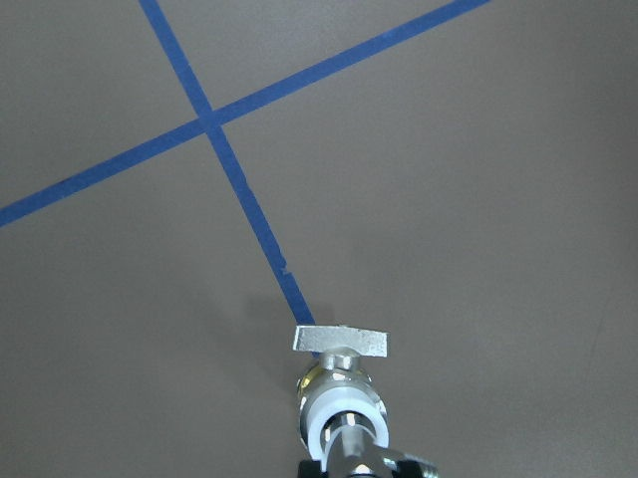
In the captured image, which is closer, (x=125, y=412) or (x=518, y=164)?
(x=125, y=412)

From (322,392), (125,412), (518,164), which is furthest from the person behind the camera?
(518,164)

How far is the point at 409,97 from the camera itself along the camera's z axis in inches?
11.39

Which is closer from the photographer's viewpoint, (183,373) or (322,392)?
(322,392)

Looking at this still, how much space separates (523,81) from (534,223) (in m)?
0.09

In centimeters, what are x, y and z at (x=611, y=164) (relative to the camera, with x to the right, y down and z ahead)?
(18.8, -4.7, 29.5)

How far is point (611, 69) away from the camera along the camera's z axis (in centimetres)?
29.8

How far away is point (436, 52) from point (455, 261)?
13.3cm

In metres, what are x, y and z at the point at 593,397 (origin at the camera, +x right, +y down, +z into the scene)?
(0.172, 0.101, 0.287)

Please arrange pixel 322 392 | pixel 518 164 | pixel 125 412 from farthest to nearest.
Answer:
pixel 518 164, pixel 125 412, pixel 322 392

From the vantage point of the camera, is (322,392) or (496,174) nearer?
(322,392)

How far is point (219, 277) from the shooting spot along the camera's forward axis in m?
0.28

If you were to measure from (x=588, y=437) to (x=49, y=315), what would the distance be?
13.27 inches

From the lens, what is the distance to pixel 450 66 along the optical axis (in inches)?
11.49

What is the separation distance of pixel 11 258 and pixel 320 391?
202 mm

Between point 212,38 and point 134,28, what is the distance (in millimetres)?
48

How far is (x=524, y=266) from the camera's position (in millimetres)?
289

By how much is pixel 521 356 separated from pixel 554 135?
141 mm

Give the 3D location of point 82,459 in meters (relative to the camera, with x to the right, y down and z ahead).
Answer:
(-0.139, 0.130, 0.268)

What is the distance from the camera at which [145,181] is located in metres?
0.28

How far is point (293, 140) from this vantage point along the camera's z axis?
0.932 ft

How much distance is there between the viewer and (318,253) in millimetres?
282

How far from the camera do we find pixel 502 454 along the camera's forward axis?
28.2 cm
